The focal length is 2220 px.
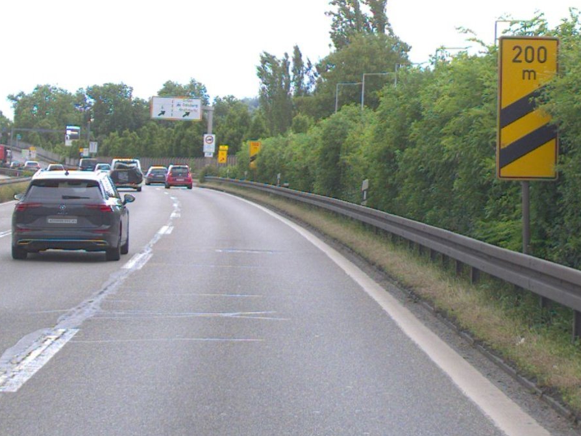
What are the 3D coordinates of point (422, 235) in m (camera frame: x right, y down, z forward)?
(2.23, 0.30, 37.72)

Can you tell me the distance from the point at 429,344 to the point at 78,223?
48.9ft

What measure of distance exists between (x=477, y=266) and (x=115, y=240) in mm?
8246

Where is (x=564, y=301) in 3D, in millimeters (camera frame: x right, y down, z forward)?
(2422, 737, 19666)

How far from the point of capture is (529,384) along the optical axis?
646 inches

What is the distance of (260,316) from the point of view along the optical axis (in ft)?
75.4

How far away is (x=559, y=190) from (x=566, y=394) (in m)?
9.00

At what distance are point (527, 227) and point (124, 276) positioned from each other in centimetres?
709

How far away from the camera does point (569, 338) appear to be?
724 inches

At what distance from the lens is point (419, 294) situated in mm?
27148

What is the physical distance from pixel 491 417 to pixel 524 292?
25.1 ft

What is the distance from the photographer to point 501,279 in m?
26.0

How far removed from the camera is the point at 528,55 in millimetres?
23350

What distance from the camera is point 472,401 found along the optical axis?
49.5 feet

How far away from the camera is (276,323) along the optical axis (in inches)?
868

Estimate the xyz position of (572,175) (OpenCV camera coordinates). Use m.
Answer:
(2.96, -0.44, 23.35)

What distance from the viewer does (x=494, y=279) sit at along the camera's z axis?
25.6m

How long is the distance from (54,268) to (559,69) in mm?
10817
